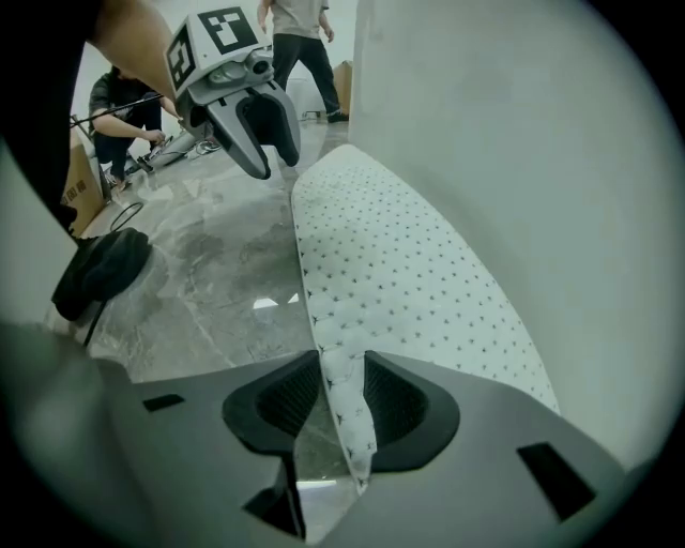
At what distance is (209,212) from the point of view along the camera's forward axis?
8.89 inches

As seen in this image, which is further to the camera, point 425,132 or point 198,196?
point 198,196

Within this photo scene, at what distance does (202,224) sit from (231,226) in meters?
0.062

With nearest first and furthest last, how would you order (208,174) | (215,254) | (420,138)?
(215,254), (420,138), (208,174)

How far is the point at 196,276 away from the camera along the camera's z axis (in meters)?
0.160

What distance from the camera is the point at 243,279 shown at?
0.163 meters

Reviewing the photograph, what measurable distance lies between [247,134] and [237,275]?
0.151 meters

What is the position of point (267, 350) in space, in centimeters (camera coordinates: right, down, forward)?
(-6.2, 6.7, 12.6)

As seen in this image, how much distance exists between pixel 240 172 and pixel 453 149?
0.439 m

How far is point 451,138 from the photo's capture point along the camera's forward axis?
173mm

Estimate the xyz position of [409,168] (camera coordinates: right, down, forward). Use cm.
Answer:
(14.5, -21.7, 28.5)

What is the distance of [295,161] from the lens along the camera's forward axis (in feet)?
0.576

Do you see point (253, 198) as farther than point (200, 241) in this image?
Yes

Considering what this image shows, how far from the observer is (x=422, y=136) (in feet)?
0.737

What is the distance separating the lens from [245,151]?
12.6 cm

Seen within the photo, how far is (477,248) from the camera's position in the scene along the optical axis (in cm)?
18.2

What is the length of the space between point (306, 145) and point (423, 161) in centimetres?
45.2
